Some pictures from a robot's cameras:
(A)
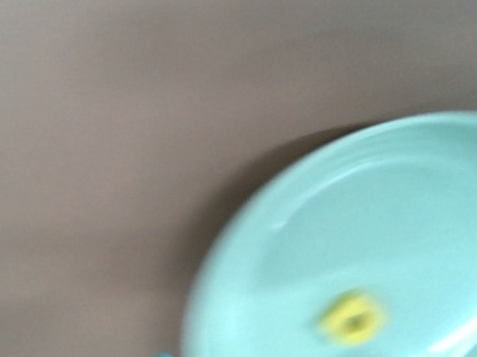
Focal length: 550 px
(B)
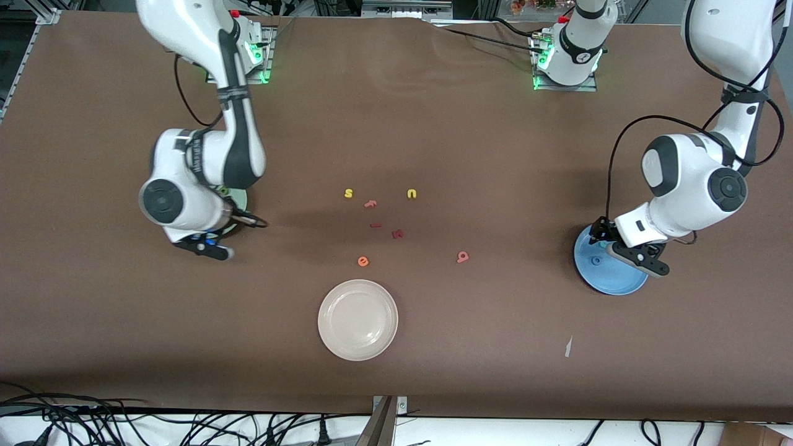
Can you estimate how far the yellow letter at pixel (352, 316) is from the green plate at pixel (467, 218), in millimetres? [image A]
72
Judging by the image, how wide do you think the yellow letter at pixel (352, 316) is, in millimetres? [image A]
28
